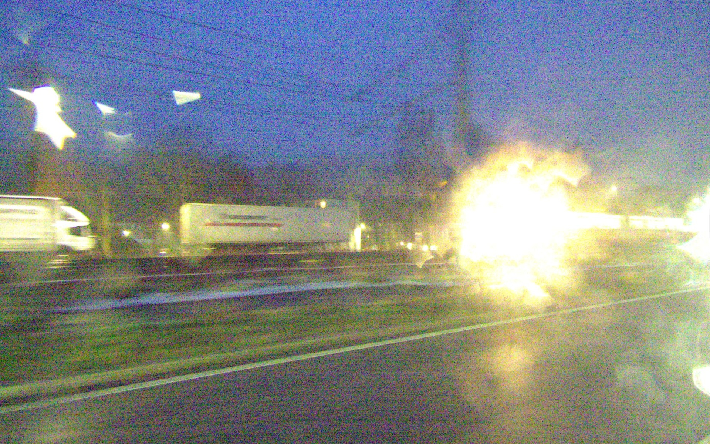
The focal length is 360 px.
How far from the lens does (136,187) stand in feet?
106

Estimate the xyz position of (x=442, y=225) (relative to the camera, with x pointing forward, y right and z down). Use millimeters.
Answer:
(40578, 9433, 117)

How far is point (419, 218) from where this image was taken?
4943 centimetres

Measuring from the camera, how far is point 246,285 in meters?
7.96

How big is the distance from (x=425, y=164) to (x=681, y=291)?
4499cm

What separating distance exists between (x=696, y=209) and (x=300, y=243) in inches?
1557

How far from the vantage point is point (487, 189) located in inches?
2115

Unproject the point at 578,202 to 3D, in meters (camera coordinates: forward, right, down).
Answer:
(25.71, 15.63, -1.54)

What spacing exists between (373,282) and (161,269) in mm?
4855

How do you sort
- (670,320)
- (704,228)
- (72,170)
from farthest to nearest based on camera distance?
(704,228) → (670,320) → (72,170)

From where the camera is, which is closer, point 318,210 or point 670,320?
point 670,320

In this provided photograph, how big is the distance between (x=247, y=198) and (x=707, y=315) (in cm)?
2672

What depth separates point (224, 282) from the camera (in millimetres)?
8071

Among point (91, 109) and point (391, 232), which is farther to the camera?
point (391, 232)

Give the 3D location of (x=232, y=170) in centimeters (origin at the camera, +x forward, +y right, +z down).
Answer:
(3852, -1331, -552)

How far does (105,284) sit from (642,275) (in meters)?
13.3

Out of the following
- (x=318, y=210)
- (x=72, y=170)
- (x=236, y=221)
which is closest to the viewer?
(x=72, y=170)

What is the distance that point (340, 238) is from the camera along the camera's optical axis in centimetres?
3249

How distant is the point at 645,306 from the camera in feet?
22.9

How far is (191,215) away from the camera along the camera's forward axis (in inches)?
1038

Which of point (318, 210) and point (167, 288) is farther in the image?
point (318, 210)

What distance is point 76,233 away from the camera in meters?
23.0

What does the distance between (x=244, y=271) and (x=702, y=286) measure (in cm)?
1187
